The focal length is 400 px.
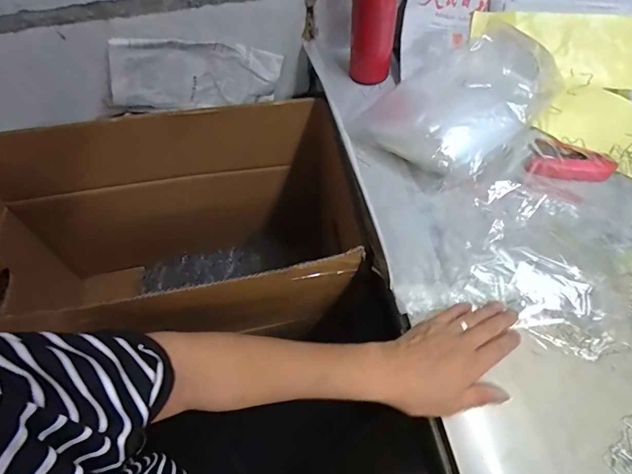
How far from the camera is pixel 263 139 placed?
742 mm

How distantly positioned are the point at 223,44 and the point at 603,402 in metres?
0.70

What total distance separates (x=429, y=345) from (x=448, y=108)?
1.066 feet

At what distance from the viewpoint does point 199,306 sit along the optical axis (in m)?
0.51

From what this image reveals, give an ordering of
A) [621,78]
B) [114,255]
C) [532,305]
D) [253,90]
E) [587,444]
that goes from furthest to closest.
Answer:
[114,255] → [253,90] → [621,78] → [532,305] → [587,444]

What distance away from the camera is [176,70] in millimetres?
659

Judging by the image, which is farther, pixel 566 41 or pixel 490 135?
pixel 566 41

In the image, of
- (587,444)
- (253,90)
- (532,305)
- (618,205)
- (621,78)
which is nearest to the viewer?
(587,444)

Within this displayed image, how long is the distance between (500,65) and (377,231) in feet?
1.08

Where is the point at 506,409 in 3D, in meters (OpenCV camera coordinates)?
(0.182, 0.165, 0.387)

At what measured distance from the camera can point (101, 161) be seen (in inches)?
26.84

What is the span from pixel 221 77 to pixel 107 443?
61.8 cm

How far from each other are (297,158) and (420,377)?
1.734 ft

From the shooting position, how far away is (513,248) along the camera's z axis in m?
0.48

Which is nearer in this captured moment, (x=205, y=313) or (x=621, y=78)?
(x=205, y=313)

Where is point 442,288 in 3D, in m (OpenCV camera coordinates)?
(0.143, 0.058, 0.456)

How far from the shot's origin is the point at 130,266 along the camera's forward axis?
3.196ft

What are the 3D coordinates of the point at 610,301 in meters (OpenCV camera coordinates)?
(0.314, 0.069, 0.433)

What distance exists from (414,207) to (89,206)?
628mm

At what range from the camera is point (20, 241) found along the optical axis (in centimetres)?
80.6

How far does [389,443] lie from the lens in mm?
910

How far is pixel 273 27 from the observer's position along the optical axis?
67.2cm

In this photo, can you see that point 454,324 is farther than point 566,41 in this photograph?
No
